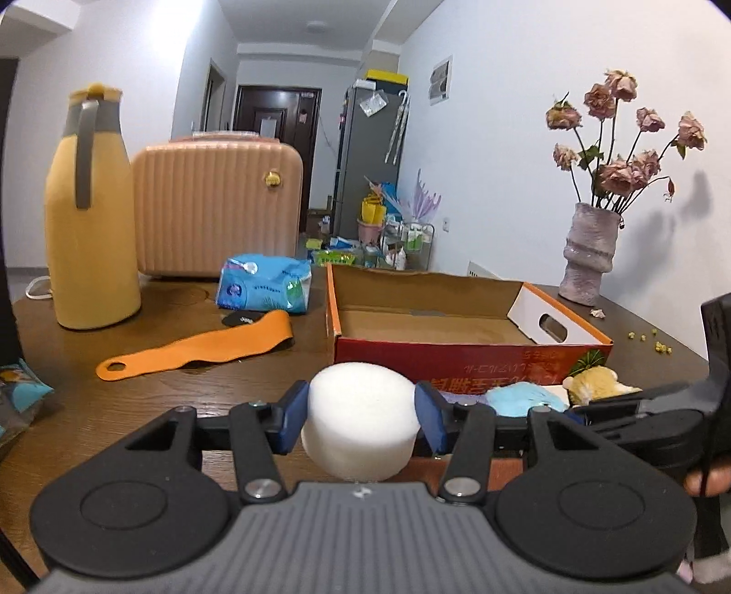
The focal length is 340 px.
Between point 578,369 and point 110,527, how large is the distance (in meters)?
0.407

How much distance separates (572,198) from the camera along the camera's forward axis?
0.990 meters

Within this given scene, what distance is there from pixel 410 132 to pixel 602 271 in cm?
250.1

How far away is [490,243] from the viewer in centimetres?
153.5

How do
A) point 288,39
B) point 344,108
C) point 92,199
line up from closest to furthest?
point 92,199 → point 344,108 → point 288,39

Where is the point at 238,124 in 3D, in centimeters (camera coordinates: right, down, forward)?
(-173.7, -249.4, 399.7)

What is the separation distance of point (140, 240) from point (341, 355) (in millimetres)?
437

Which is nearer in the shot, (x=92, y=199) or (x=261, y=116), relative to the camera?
(x=92, y=199)

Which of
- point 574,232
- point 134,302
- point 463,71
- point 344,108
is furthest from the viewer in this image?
point 344,108

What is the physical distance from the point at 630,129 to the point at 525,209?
622 millimetres

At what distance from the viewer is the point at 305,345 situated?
0.394 metres

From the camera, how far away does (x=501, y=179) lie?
56.29 inches

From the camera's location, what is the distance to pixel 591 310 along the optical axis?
64.5 cm

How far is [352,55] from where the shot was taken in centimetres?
368.1

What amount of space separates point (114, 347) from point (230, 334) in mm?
147

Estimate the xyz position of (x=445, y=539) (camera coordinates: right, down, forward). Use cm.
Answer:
(1.3, 3.8, 4.5)

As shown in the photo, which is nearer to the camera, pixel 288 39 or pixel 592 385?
pixel 592 385

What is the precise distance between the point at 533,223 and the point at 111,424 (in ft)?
4.633

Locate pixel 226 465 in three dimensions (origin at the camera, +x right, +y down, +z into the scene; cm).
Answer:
(-10.0, 11.6, 21.2)

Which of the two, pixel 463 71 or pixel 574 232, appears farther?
pixel 463 71

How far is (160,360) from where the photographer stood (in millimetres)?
310

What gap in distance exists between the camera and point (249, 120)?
401.2 cm

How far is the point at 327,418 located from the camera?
13.5 centimetres
